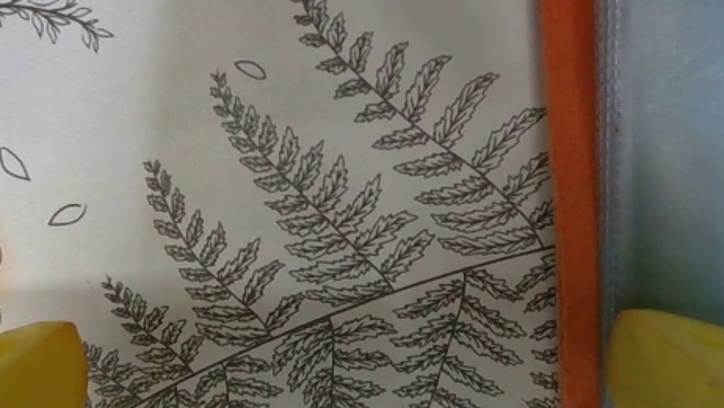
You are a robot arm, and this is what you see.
Question: For the gripper to line up with the teal credit card, what vertical move in the tool frame is needed? Measure in cm. Number only. Use signs: + is down.
Answer: -4.5

Question: How far forward must the end effector still travel before its fingertips come level with the teal credit card? Measure in cm. Number only.
Answer: 1.3

Question: What is the lateral distance, with direction, from the gripper tips to the teal credit card? Measure in cm. Number only. Use signs: + is right.
Answer: +5.2

